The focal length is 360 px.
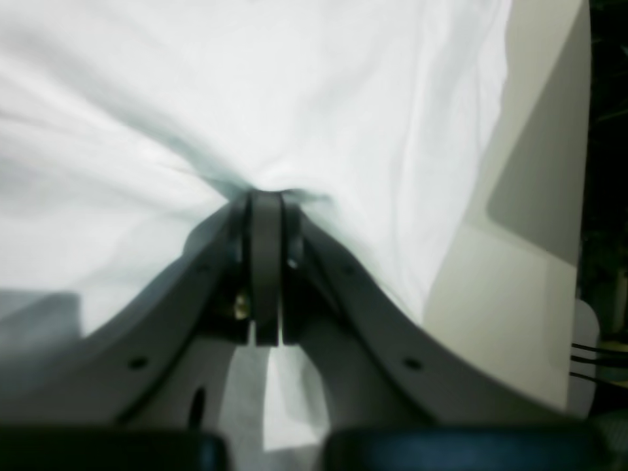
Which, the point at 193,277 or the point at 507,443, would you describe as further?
the point at 193,277

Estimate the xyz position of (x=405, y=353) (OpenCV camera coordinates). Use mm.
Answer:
(16, 21, 65)

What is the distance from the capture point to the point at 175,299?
0.076m

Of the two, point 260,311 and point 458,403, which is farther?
point 260,311

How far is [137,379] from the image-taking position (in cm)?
5.6

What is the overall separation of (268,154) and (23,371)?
100mm

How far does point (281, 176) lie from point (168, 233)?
0.048m

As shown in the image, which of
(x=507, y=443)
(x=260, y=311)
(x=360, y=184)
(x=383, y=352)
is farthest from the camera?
(x=360, y=184)

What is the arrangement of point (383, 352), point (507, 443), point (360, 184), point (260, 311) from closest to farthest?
point (507, 443) → point (383, 352) → point (260, 311) → point (360, 184)

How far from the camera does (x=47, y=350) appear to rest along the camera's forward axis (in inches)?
3.68

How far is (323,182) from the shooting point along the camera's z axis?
15.2 centimetres

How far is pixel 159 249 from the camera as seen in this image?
0.112 meters

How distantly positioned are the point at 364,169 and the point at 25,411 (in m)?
0.147

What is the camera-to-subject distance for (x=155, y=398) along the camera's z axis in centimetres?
5.5

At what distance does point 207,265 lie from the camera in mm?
87

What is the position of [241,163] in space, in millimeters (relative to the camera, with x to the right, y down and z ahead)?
(-26, -25, 126)

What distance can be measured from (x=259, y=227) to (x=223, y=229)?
0.010m

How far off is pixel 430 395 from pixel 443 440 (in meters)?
0.017

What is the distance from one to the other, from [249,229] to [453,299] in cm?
16.9

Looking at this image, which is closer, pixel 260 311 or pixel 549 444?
pixel 549 444

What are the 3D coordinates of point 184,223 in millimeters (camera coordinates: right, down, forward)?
(-43, -4, 117)

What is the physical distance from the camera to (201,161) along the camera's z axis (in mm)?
118

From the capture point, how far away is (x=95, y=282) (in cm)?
10.1
